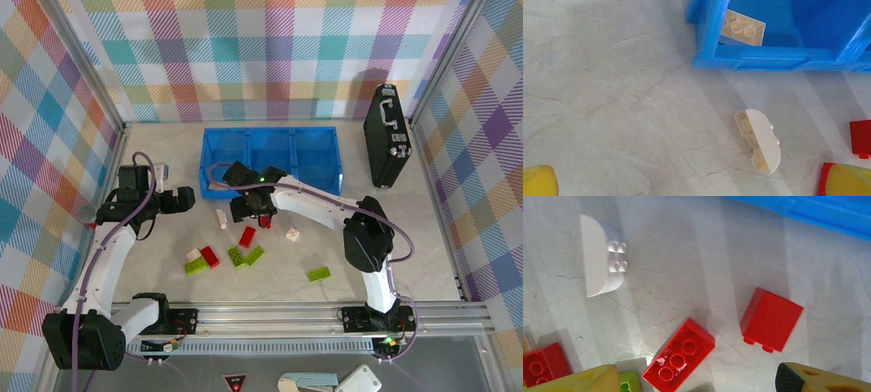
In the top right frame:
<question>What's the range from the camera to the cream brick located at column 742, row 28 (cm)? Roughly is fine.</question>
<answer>Somewhere near 29cm.</answer>
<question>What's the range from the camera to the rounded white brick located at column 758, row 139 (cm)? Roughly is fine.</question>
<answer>Somewhere near 26cm.</answer>
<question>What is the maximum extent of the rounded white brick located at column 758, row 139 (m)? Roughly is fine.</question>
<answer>0.06m.</answer>
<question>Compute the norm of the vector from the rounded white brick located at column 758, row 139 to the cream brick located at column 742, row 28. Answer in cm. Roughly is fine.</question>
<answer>approx 12cm</answer>
